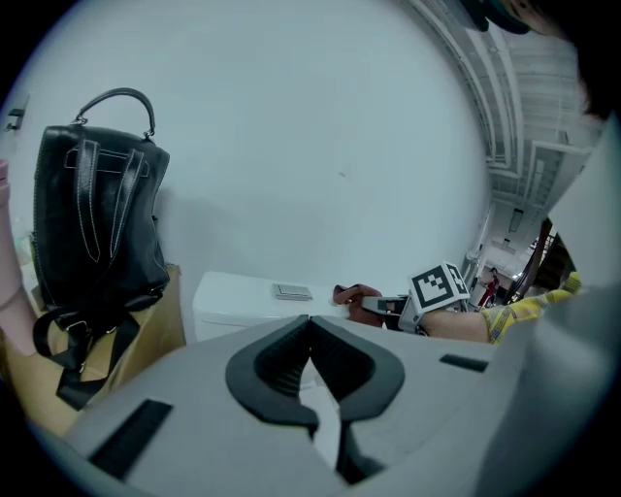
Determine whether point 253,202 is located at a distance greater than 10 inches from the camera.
yes

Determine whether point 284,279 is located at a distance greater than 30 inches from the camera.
no

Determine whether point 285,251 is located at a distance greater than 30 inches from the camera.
no

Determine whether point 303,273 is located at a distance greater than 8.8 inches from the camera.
yes

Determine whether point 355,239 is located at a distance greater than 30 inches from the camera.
no

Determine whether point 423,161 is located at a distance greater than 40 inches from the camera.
no

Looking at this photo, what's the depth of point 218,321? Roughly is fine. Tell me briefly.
8 inches from the camera.

